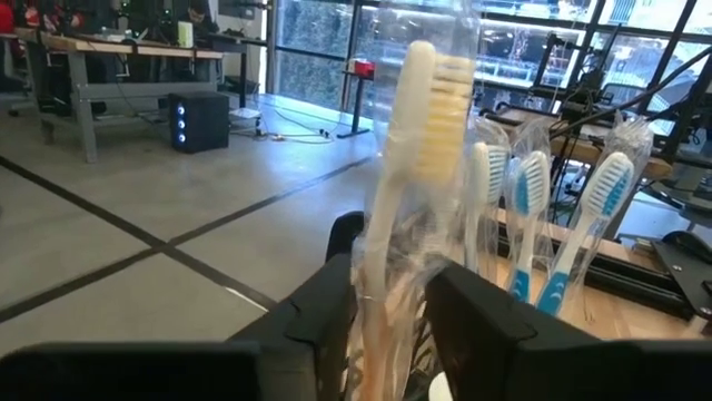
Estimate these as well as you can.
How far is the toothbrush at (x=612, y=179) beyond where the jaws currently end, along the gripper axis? 6.2 cm.
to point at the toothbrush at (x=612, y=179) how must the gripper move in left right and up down 10.6 cm to the right, then 1.0 cm up.
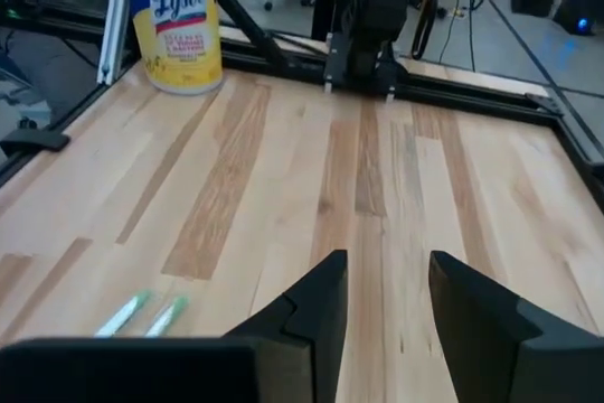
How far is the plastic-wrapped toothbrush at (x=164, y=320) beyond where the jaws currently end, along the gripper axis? 15.2 cm.
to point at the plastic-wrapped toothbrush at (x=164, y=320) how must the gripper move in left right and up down 17.0 cm to the left, then 14.3 cm down.
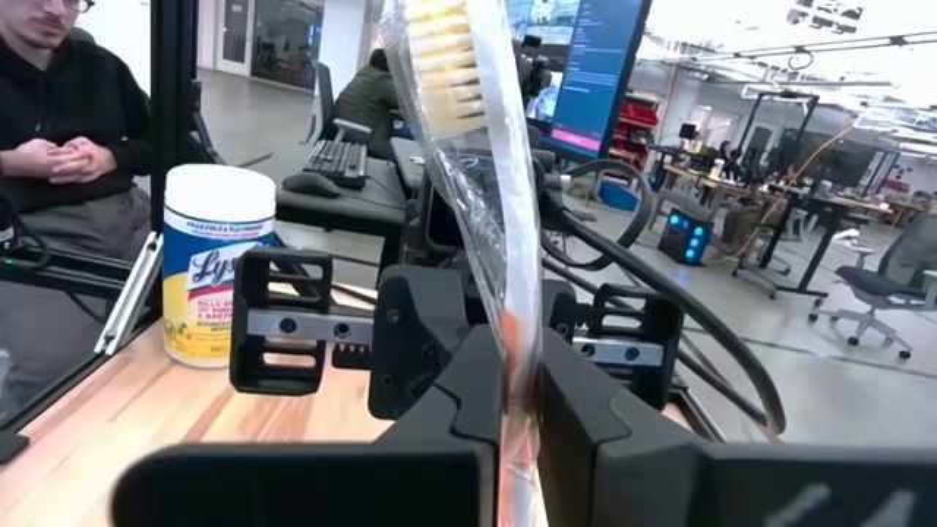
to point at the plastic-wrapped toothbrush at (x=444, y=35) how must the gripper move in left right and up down 1.5 cm to the left, then 6.4 cm up.
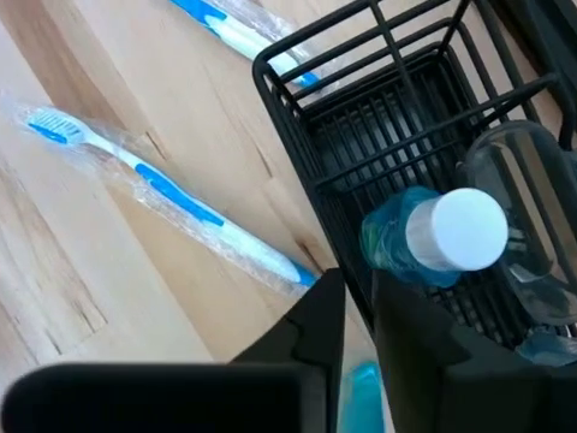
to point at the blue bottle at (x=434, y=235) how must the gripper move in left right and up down 2.0 cm to the right, then 1.4 cm up.
